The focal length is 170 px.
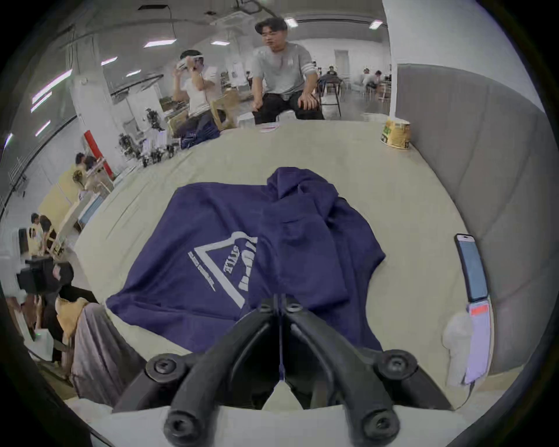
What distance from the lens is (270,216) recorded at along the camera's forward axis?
277 mm

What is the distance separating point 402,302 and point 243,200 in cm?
38.3

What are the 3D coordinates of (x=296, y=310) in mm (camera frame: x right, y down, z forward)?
(9, 45, 78)

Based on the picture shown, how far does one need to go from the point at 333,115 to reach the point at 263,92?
192.8 cm

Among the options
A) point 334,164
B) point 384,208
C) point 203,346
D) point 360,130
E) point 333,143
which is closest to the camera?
point 203,346

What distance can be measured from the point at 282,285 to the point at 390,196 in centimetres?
33.2

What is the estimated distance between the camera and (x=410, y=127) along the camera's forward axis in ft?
1.600

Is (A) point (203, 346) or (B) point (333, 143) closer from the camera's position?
(A) point (203, 346)

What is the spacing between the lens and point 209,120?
1123 mm

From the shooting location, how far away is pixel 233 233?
33.7cm

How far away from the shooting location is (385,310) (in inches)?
7.64

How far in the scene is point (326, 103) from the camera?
227.8cm

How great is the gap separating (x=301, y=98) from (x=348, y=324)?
1203mm

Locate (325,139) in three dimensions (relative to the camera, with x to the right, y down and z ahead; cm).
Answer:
(18.4, -33.9, 59.3)

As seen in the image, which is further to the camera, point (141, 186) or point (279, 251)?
point (141, 186)

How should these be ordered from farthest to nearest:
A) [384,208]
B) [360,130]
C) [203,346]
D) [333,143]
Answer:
[360,130], [333,143], [384,208], [203,346]

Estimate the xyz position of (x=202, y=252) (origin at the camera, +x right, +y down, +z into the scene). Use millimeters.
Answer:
(-162, 59, 321)

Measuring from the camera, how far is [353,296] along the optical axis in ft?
0.648

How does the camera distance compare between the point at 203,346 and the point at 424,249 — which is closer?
the point at 203,346

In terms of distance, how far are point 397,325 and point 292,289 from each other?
0.174 meters

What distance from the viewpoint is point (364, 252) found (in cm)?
23.6

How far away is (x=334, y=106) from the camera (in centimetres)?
228.3
